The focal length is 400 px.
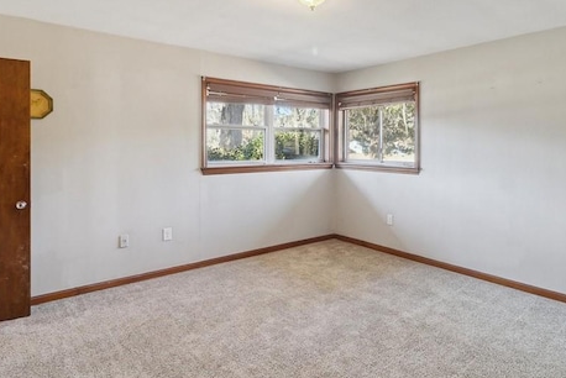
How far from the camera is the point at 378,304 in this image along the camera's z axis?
3.30 meters

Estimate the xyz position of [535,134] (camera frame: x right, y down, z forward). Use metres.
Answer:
(2.25, -0.49, 3.37)

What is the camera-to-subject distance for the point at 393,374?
2286 millimetres

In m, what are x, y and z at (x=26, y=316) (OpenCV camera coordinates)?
(-1.93, 0.96, 3.26)

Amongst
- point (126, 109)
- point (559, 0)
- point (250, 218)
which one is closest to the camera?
point (559, 0)

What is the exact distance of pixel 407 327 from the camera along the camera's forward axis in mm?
2856

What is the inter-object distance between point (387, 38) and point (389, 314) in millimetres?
2457

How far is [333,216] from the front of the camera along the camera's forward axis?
18.3 ft

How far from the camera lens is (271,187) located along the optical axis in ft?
16.2

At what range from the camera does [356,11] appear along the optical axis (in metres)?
2.95

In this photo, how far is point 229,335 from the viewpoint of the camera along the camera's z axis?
112 inches

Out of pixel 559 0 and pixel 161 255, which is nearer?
pixel 559 0

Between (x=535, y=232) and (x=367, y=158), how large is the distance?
225cm

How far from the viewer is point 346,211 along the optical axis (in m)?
5.41

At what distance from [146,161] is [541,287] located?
12.6 feet

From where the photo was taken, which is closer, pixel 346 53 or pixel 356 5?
pixel 356 5

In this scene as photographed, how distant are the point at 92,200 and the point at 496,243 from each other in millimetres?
3783

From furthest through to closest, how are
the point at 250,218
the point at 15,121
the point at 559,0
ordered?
1. the point at 250,218
2. the point at 15,121
3. the point at 559,0

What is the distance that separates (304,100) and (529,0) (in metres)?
2.94

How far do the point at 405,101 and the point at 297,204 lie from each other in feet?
6.10

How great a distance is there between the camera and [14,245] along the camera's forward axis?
322 cm

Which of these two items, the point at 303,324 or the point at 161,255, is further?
the point at 161,255

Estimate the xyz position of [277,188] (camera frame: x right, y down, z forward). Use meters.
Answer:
(-0.06, -0.01, 5.00)
